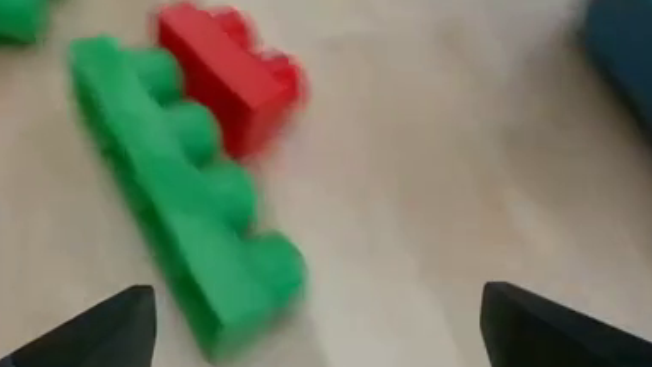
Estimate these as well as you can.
> Work out which of the long green block near (185, 192) and the short red block near (227, 64) is closer to the camera.
Looks like the long green block.
> is the point at (291, 320) nearer to camera compared to the point at (437, 176)
Yes.
> Could you estimate how far the point at (227, 36) is from the camera?
I'd say 223 millimeters.
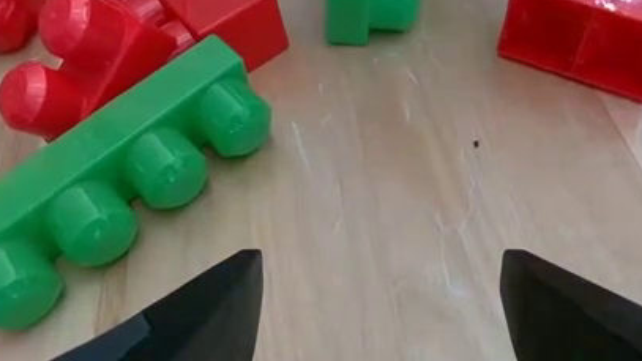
> Work out which of the long green block near (87, 194) and the point at (343, 35) is closer to the camera.
Looks like the long green block near (87, 194).
> is the point at (18, 194) nearer to camera compared to the point at (220, 178)
Yes.
> Could you estimate how far the point at (106, 246) is from the camera?
I'd say 180 millimeters.
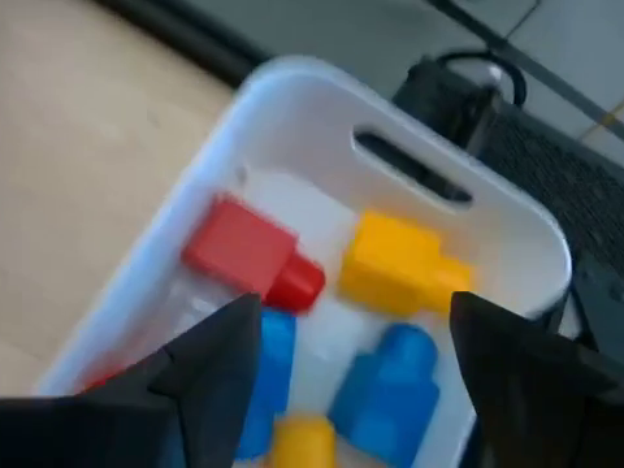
> Work out which of the yellow block near (398, 265) and the white bin near (286, 90) is closer to the camera.
Looks like the white bin.
> is the point at (468, 325) nearer to camera compared to the red block near (243, 247)
Yes.
> Could you estimate how far the point at (125, 212) is from the camera?
I'd say 206 millimeters.
